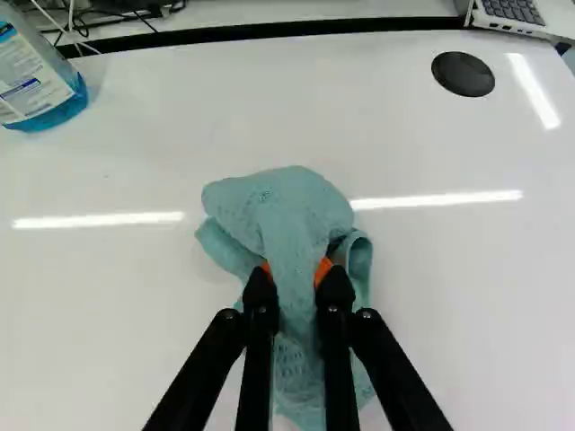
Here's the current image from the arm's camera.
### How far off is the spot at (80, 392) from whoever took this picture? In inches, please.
6.9 inches.

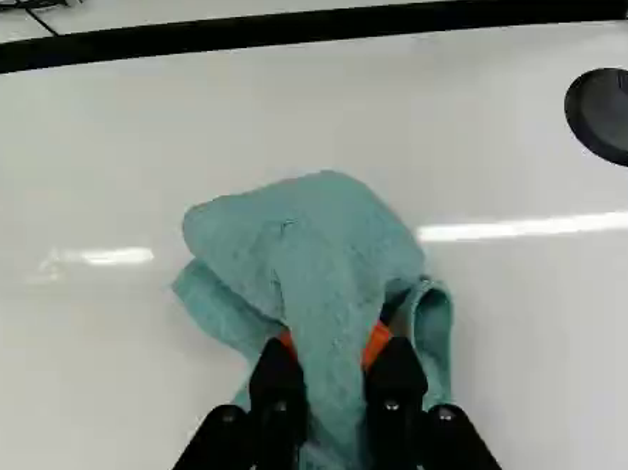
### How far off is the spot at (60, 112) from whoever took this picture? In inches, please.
11.0 inches.

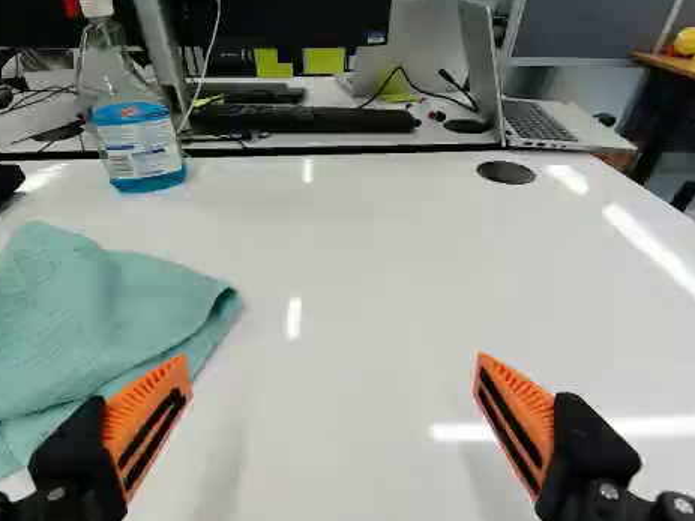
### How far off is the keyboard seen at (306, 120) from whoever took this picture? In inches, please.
28.1 inches.

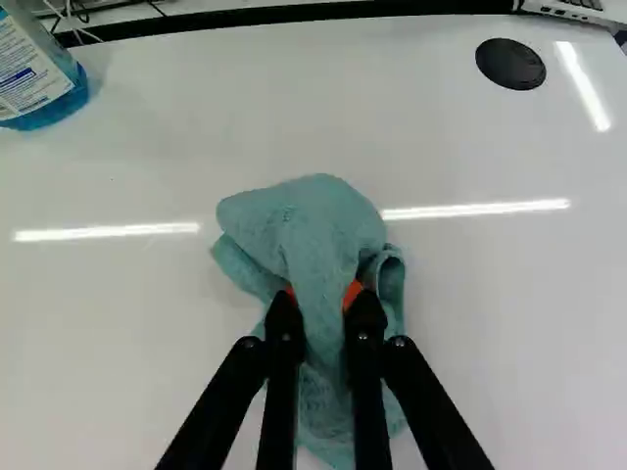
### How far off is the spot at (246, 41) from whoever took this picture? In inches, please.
11.6 inches.

